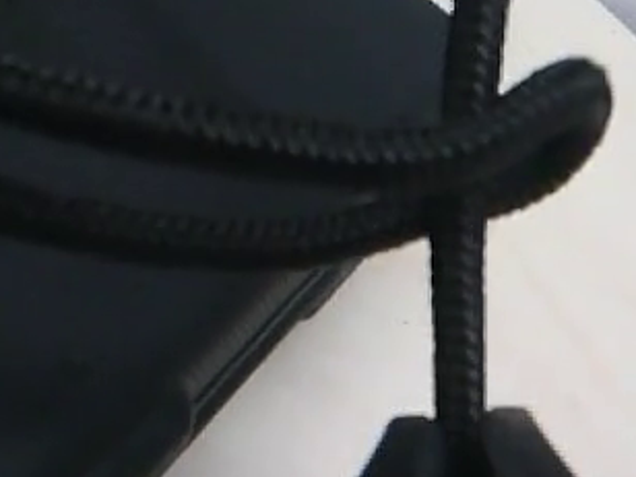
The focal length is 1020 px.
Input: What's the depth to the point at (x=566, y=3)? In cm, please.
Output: 42.3 centimeters
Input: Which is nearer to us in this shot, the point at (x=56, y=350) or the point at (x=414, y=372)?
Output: the point at (x=56, y=350)
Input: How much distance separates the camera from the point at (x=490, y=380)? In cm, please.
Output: 26.8 centimeters
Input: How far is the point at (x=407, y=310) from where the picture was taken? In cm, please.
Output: 27.2 centimeters
